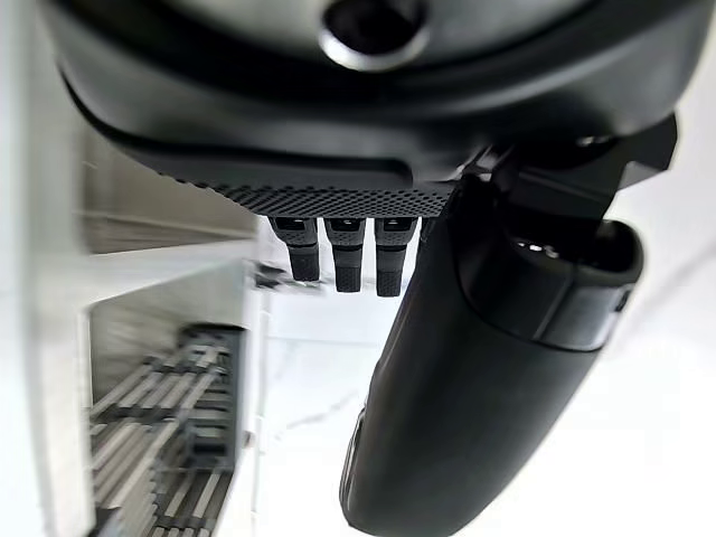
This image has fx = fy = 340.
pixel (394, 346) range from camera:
82 millimetres
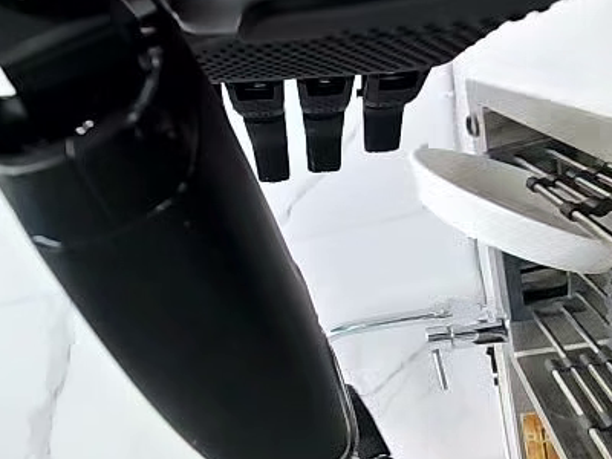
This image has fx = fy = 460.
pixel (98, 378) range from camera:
788 millimetres
